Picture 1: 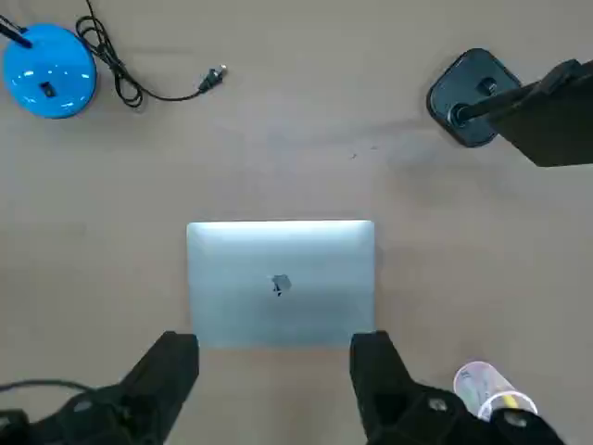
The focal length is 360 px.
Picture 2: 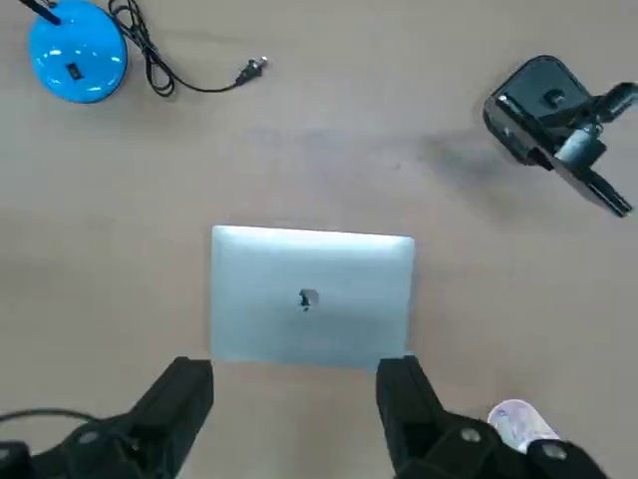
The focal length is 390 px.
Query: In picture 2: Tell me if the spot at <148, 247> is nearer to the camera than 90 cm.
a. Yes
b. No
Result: a
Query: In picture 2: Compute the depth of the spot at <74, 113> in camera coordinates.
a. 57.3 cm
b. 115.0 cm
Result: a
